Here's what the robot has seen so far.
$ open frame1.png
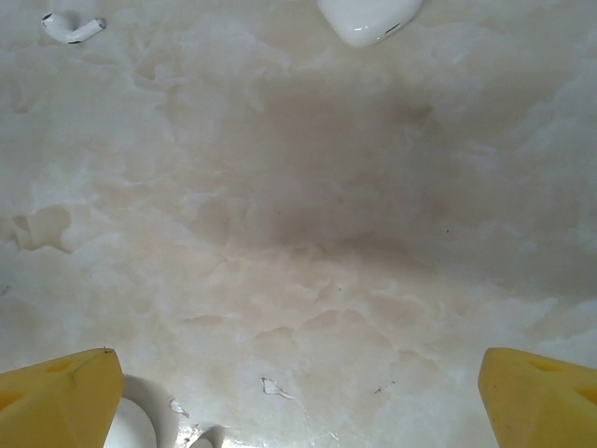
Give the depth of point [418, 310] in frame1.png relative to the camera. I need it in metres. Around 0.172 meters
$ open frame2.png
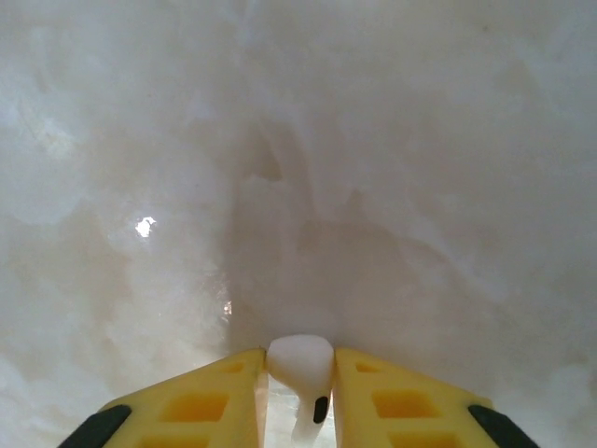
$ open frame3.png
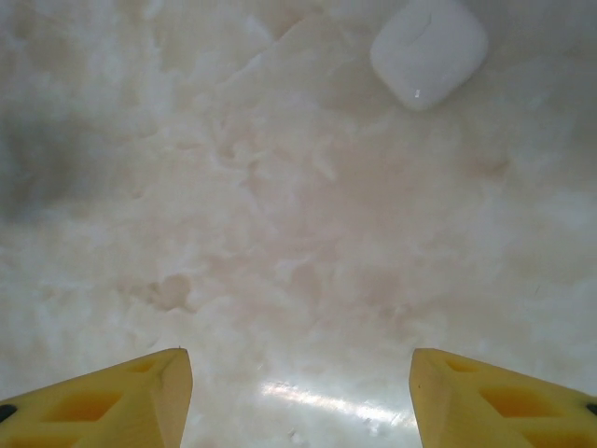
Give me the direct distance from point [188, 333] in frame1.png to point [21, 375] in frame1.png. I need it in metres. Around 0.119 meters
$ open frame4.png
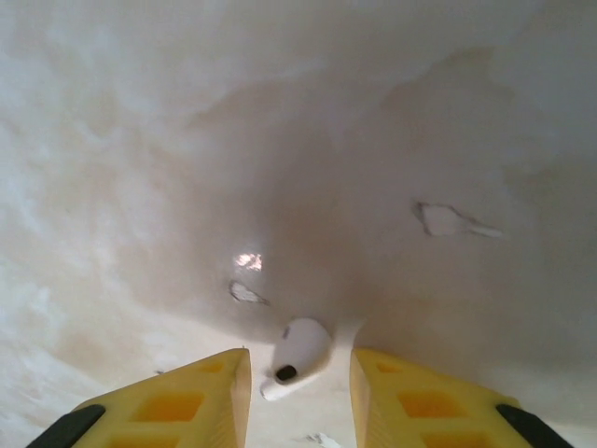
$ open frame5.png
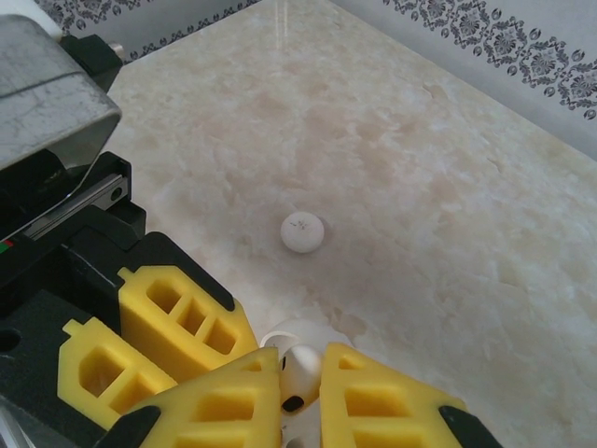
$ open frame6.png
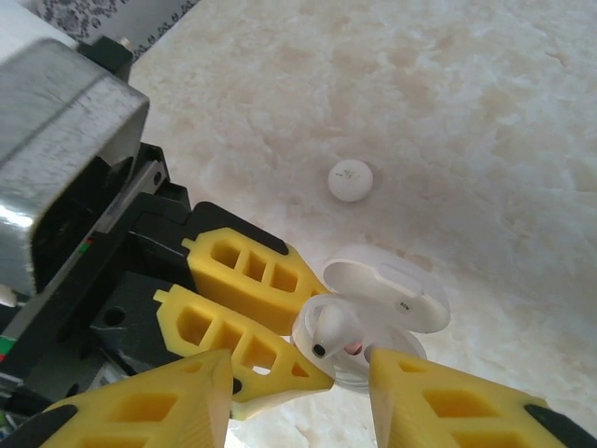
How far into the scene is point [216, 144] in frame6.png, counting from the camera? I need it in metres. Around 0.480 meters
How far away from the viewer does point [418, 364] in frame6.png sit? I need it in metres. Around 0.080 meters
